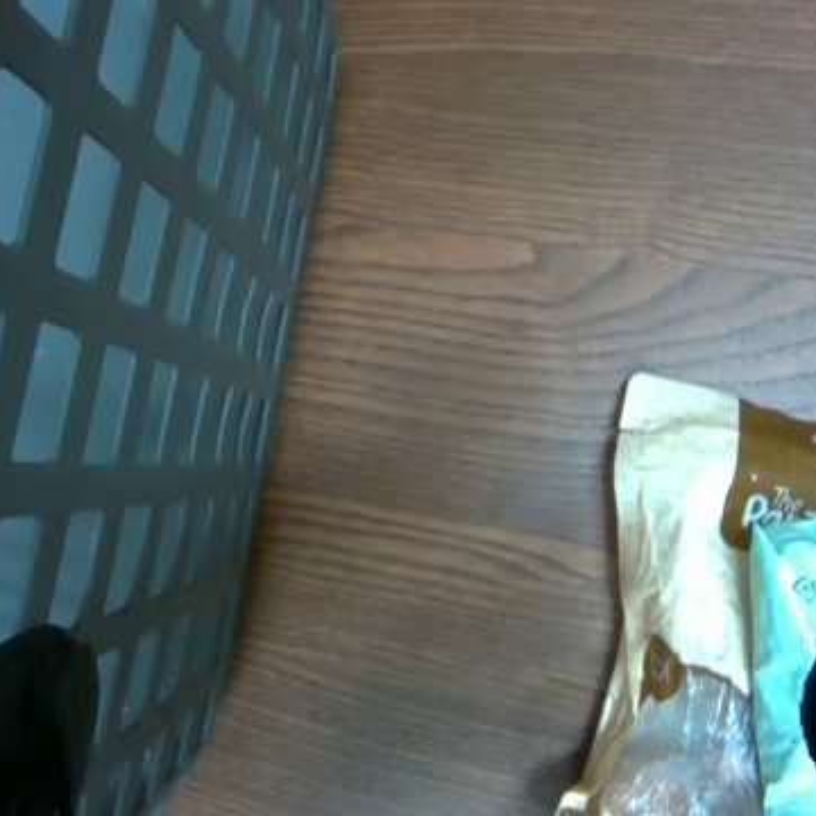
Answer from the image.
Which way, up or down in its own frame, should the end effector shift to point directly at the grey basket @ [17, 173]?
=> up
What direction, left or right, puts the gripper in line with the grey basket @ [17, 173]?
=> left
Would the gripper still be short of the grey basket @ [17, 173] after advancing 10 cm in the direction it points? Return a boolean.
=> false
